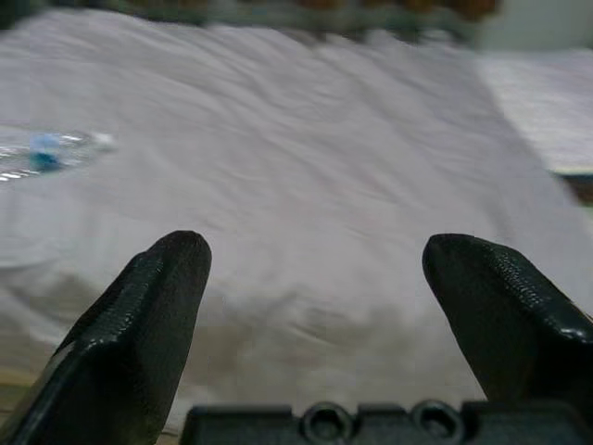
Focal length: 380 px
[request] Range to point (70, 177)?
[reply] 55.9 centimetres
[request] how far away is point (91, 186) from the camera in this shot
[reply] 54.5 centimetres
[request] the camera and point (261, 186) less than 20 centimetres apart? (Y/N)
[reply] N
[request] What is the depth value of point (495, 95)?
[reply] 84.8 centimetres
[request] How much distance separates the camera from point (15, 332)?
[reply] 44.0 centimetres
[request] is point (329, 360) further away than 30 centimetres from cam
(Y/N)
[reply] Y
